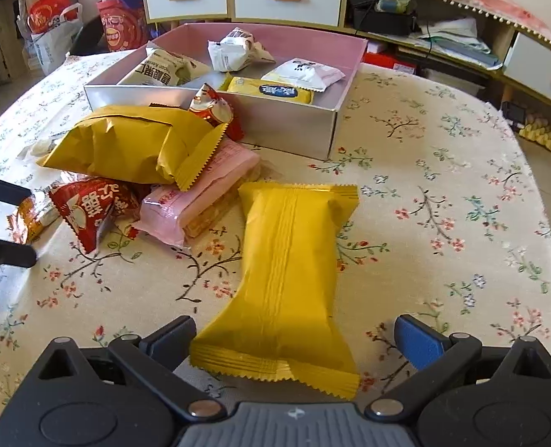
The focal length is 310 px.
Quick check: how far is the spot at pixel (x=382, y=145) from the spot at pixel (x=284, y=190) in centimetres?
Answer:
around 13.1 cm
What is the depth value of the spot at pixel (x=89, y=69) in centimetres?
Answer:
around 40.6 cm
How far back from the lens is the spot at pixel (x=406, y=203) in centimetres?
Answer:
around 20.5 cm
